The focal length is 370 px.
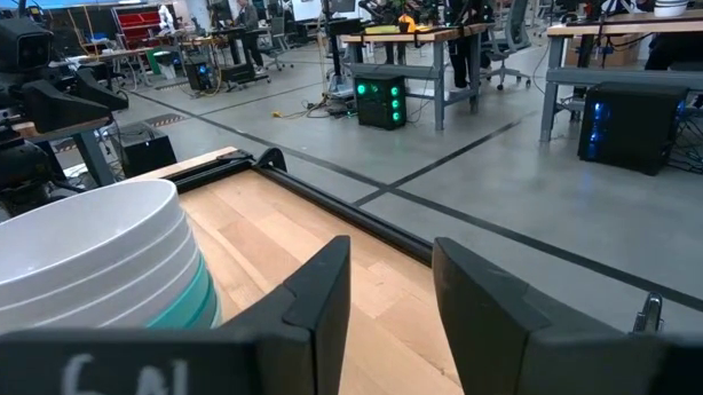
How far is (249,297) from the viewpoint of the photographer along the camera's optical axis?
42.4cm

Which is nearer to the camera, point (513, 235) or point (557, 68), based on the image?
point (513, 235)

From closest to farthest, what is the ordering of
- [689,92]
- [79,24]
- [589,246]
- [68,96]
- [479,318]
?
[479,318]
[68,96]
[589,246]
[689,92]
[79,24]

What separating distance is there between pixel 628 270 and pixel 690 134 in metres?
1.914

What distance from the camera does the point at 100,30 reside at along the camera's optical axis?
4.523 metres

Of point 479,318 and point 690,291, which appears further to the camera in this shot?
point 690,291

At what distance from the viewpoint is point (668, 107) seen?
2258mm

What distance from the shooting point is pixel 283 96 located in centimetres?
535.4

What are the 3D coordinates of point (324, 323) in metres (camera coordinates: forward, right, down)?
(0.068, -0.005, 0.023)

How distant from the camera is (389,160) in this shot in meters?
3.124

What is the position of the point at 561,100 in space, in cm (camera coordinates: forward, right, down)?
(329.7, 191.1, -88.5)

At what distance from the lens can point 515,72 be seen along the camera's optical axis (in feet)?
15.068

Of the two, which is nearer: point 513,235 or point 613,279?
point 613,279

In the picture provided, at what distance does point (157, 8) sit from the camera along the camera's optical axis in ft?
15.937

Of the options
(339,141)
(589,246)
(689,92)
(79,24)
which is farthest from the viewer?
(79,24)

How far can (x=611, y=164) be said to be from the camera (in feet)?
8.532

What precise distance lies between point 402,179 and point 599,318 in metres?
1.584

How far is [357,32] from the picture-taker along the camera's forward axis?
12.407 feet

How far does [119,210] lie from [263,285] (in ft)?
0.671

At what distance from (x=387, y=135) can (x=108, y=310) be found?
11.877 feet

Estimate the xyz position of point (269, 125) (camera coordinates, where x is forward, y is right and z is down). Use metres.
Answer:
(4.502, -0.999, -0.882)

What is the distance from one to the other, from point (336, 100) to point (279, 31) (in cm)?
169.5

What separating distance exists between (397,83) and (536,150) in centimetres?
143.6
